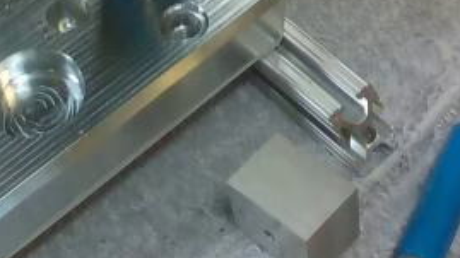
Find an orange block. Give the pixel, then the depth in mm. Not in frame
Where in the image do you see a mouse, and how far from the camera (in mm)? No mouse in this image
How long is the metal block near column 296, row 205 in actual size in mm? 53 mm
